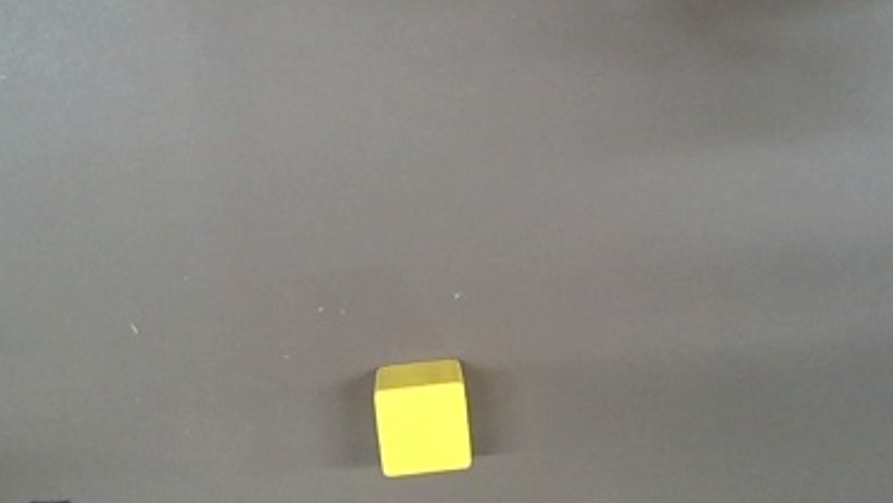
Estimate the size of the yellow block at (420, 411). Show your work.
True span ≈ 6.1 cm
Edges: (416, 363), (427, 472)
Span in pixels = √((427 − 416)² + (472 − 363)²) = 110 px
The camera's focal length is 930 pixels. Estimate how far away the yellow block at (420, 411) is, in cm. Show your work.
Distance = focal length × true span ÷ span in pixels = 930 × 6.1 ÷ 110 = 51.6 cm
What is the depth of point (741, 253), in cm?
54.1
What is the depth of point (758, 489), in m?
0.557
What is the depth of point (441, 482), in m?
0.556
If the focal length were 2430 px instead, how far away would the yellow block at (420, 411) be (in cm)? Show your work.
Distance = focal length × true span ÷ span in pixels = 2430 × 6.1 ÷ 110 = 134.8 cm
